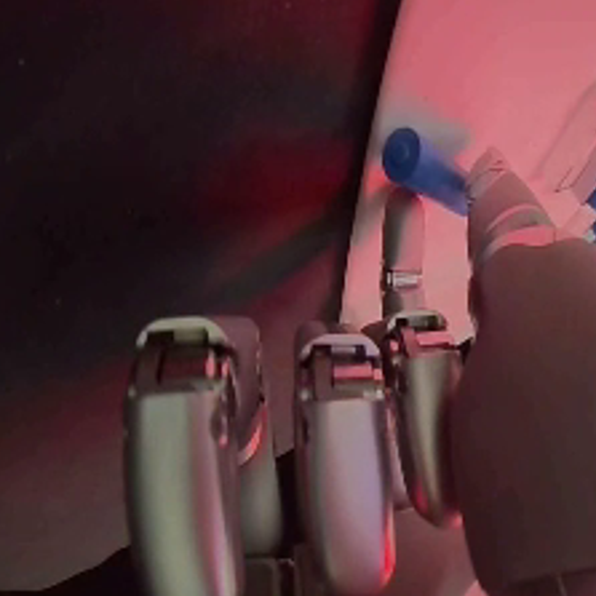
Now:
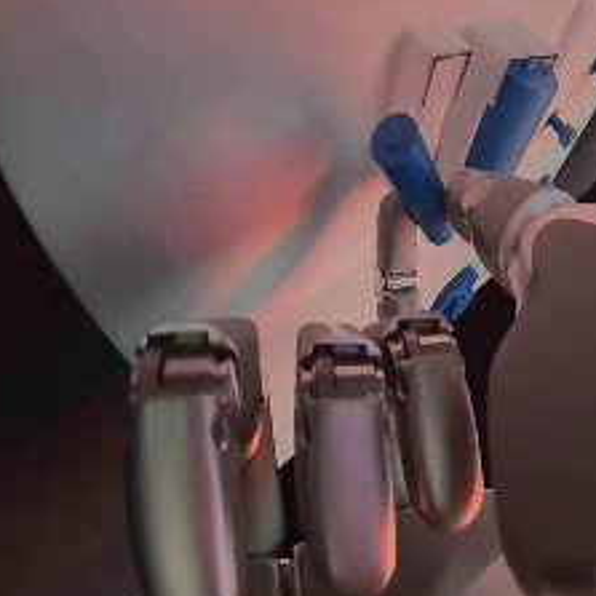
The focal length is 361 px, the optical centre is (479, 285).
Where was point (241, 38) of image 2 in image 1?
[531, 58]
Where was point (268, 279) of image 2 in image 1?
[452, 228]
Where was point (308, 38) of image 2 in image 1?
[555, 70]
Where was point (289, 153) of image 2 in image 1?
[512, 139]
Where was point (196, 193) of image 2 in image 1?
[459, 146]
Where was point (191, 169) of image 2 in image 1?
[467, 128]
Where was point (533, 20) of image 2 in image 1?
out of view
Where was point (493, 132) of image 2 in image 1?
out of view
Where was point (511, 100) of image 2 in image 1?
out of view
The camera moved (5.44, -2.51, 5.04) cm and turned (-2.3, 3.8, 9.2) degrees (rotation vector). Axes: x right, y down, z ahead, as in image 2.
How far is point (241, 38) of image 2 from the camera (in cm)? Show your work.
In image 1: (531, 58)
Lens distortion: too large to triangulate
Depth by eye ~ 6.5 cm
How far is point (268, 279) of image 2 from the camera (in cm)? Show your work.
In image 1: (452, 228)
Lens distortion: too large to triangulate
Depth by eye ~ 13.1 cm
